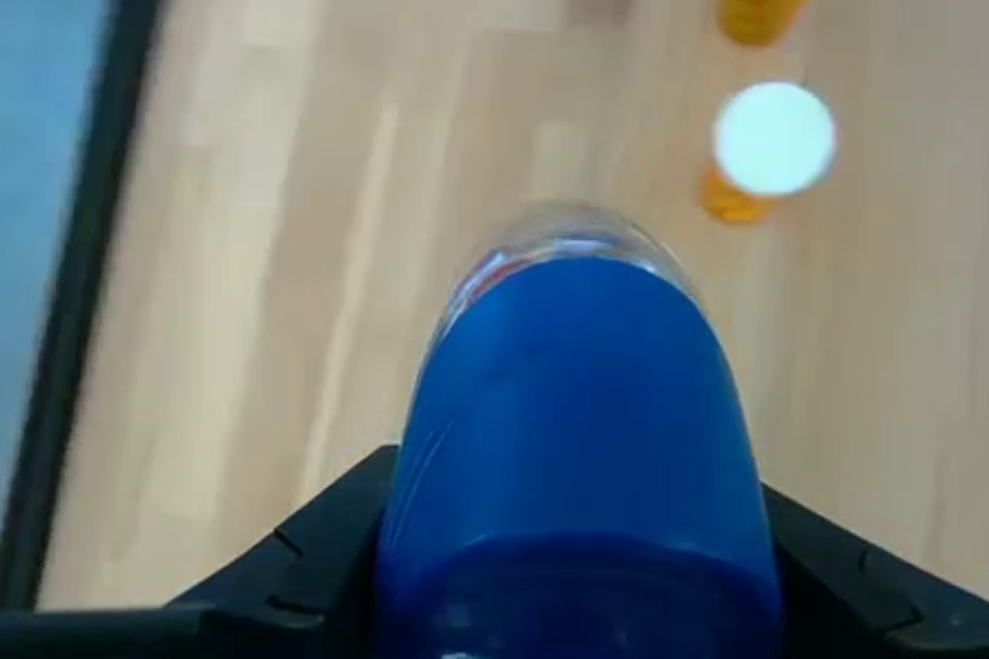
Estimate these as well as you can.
For the white cap located at (774, 134), the stationary target, which direction must the blue bottle be moved horizontally in the image?
A) left B) right
B
is the white cap located at (774, 134) more than 10 centimetres across
A) Yes B) No
B
For the white cap located at (774, 134) to reach the blue bottle, which depth direction relative to the camera is needed: farther or closer?
A) closer B) farther
A
